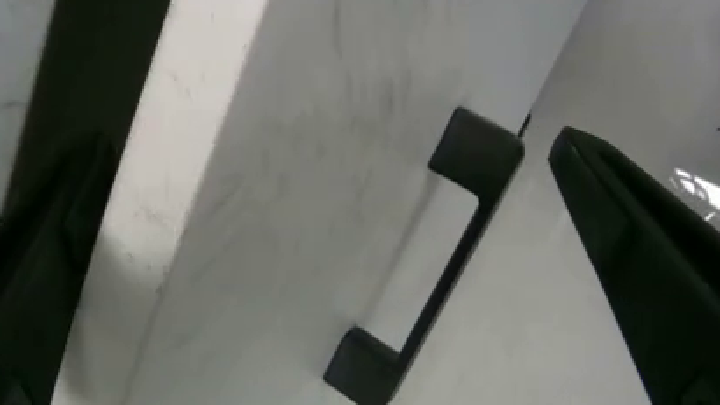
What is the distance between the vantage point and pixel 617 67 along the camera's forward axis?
0.51 metres

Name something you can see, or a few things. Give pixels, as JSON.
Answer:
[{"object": "drawer handle", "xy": [464, 253]}]

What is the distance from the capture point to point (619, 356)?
1.719 feet

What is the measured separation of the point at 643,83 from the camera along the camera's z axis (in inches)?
19.87

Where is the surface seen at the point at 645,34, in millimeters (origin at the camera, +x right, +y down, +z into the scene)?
(234, -140, 503)

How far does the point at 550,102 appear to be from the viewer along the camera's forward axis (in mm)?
533

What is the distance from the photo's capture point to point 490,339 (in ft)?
1.85

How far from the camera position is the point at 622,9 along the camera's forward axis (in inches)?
20.02

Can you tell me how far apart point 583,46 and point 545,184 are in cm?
12.4

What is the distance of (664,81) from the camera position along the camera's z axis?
499 millimetres

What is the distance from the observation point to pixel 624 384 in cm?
52.3

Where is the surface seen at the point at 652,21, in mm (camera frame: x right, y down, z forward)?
(239, -149, 501)
